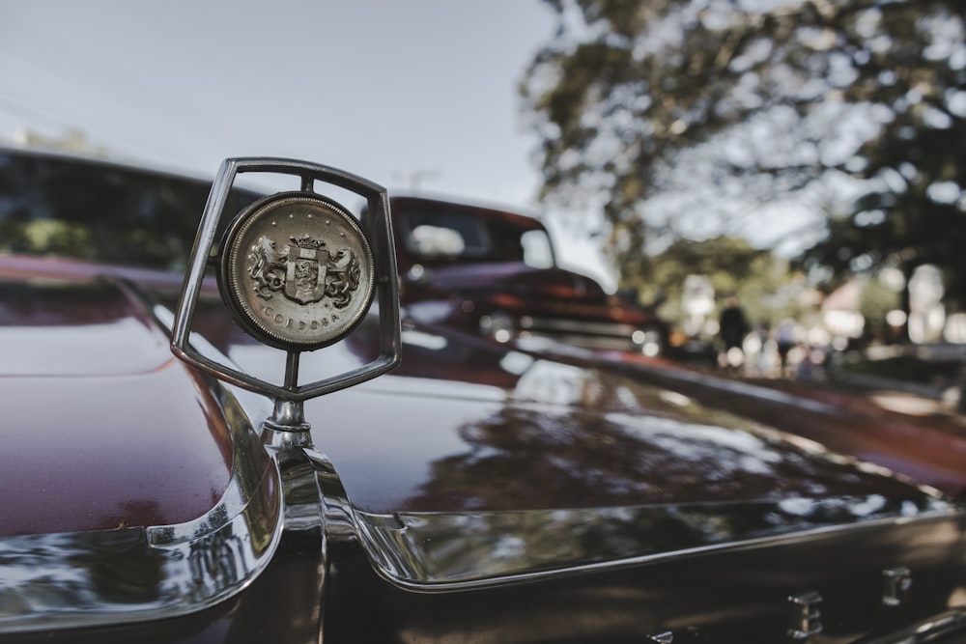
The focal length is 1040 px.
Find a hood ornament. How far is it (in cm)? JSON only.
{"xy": [295, 278], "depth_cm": 35.8}
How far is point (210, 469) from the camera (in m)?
0.374
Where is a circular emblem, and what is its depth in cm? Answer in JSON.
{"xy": [296, 271], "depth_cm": 35.8}
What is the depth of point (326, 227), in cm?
36.2
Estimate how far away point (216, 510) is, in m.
0.356
